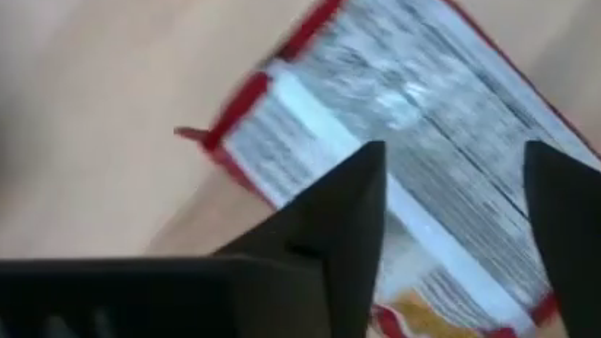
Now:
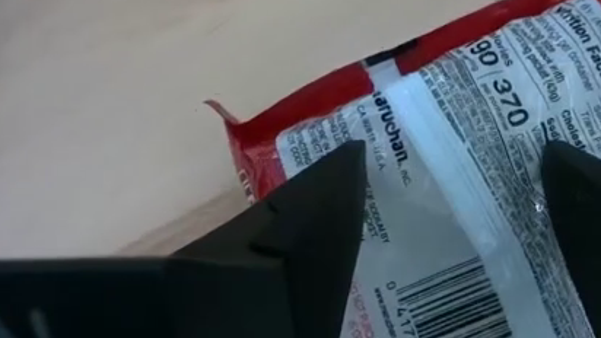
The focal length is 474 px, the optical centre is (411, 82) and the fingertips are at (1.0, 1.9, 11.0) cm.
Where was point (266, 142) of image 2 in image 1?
[219, 146]
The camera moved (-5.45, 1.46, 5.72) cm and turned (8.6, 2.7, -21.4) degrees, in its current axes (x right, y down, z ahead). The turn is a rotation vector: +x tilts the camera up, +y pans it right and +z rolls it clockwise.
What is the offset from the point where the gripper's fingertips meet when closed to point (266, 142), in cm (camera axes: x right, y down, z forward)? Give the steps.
In image 1: (219, 146)
Lens distortion: small
Without the rotation = (219, 146) rotated by (-8.6, -2.7, 21.4) degrees = (165, 138)
Disparity in x = 165 - 266 = -101 px
Pixels from centre = 165 - 411 = -246 px
Depth = (focal length * move right - pixels from centre * move ahead) / disparity = (474 * (-5.45) - (-246) * 5.72) / (-101) = (-2583.3 - (-1407.12)) / (-101) = -1176.18 / (-101) = 11.6 cm
Right of the camera = (x - centre x) * depth / focal length = (266 - 411) * 11.6 / 474 = -3.5 cm
Down from the camera = (y - centre y) * depth / focal length = (142 - 82) * 11.6 / 474 = 1.5 cm
From the fingertips = (right, down, depth) - fingertips = (-3.5, 1.5, 11.6) - (1.0, 1.9, 11.0) = (-4.5, -0.4, 0.6) cm
Between the fingers? maybe
